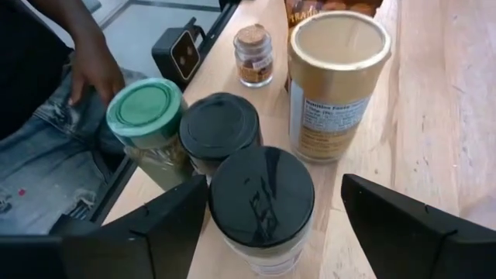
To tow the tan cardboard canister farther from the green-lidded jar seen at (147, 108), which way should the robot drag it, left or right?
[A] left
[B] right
B
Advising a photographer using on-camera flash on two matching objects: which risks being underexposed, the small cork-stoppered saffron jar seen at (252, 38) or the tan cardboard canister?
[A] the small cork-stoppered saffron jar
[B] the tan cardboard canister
A
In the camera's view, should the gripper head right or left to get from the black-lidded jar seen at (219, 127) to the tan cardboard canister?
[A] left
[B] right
B
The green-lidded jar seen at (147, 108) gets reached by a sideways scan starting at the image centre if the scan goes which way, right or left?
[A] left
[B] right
A
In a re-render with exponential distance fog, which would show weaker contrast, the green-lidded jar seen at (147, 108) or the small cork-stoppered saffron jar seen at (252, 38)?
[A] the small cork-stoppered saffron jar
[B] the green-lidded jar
A
